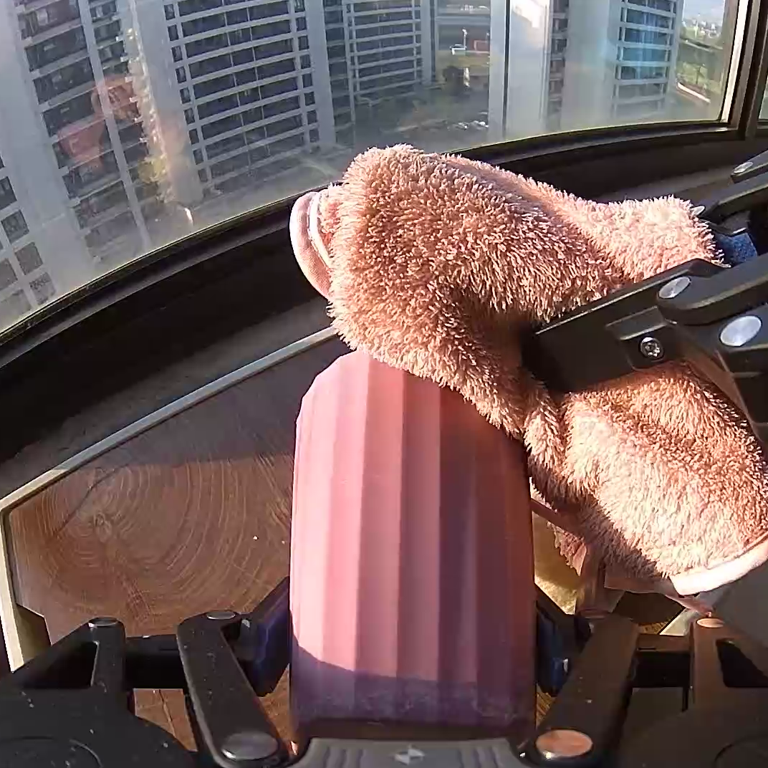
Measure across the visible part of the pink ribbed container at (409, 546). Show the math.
Real size ≈ 4.9 cm
Opposite edges: (291, 546), (531, 546)
Size in pixels = 531 - 291 = 240 px
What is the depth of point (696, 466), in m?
0.096
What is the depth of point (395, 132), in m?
0.409
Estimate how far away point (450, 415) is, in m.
0.111
